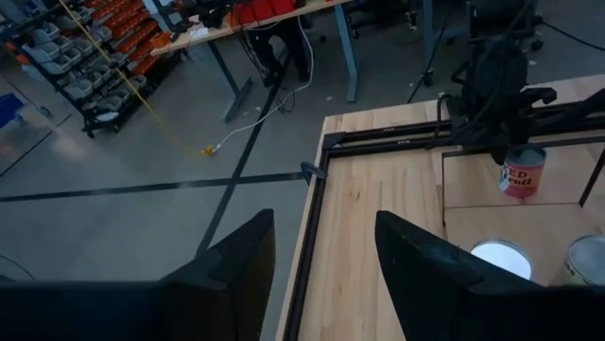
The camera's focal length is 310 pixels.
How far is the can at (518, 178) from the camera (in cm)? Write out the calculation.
Real span ≈ 9.3 cm
Endpoints: (514, 196), (527, 148)
Span in the image = sqrt((527 - 514)^2 + (196 - 148)^2) = 50 px
Distance = focal length * real span / span in the image = 310 * 9.3 / 50 = 57.7 cm
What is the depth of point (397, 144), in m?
0.752
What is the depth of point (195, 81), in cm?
408.3
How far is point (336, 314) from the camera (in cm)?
52.6
